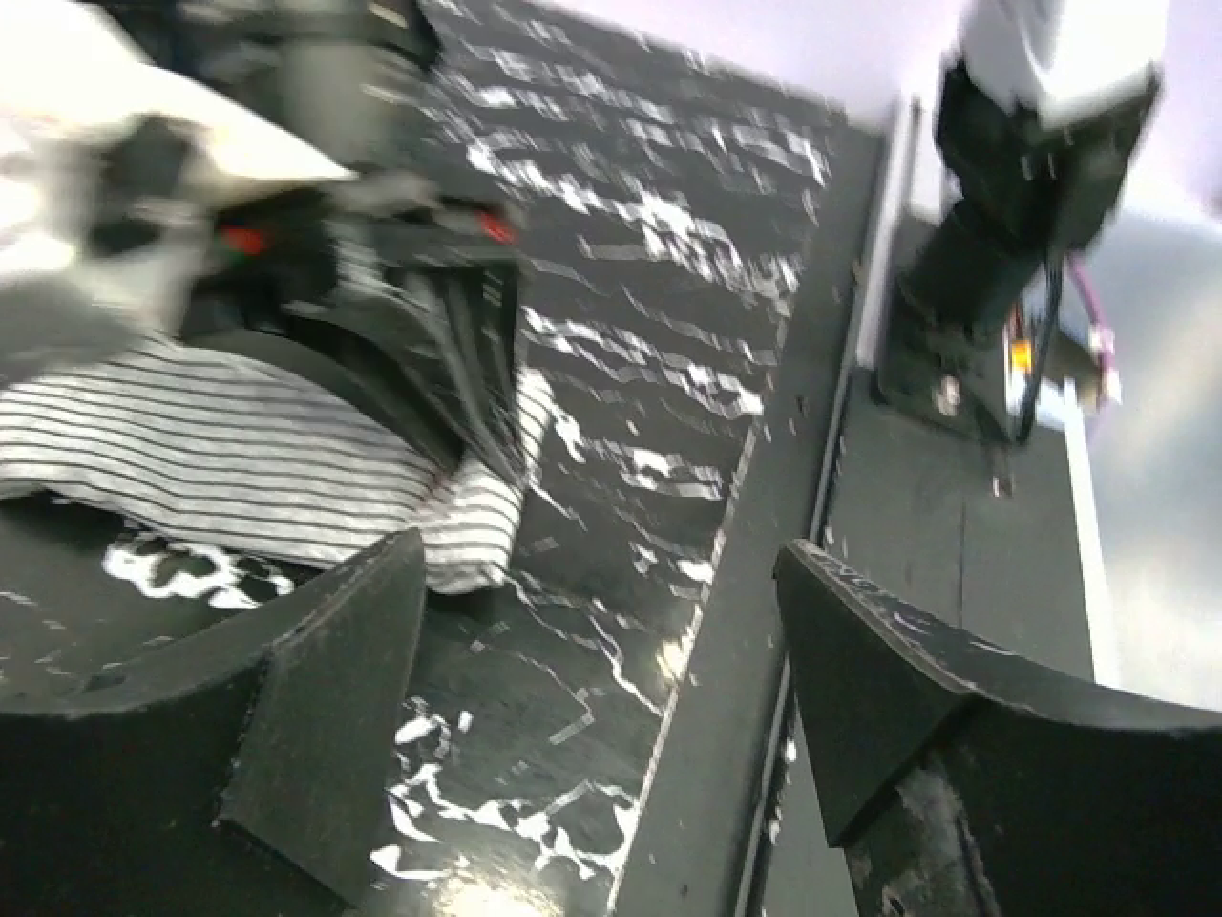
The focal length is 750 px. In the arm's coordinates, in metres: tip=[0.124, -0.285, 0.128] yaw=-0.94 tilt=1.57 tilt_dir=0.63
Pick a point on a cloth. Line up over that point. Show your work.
Cloth: pixel (210, 447)
Spot straight below the gripper: (542, 766)
Error right in the picture ≈ -0.140 m
Error up in the picture ≈ 0.111 m
Picture right, in the arm's axes = (cos(yaw), sin(yaw)) = (cos(-0.94), sin(-0.94)) = (0.590, -0.808)
Picture up, in the arm's axes = (-sin(yaw), cos(yaw)) = (0.808, 0.590)
Move = error right · picture right + error up · picture up = -0.140 · (0.590, -0.808) + 0.111 · (0.808, 0.590) = (0.007, 0.179) m
New position = tip + move = (0.124, -0.285) + (0.007, 0.179) = (0.131, -0.106) m
Distance to move = √(0.007² + 0.179²) = 0.179 m
Lined up before the move (within 0.02 m)? 0.179 ≥ 0.02, so no
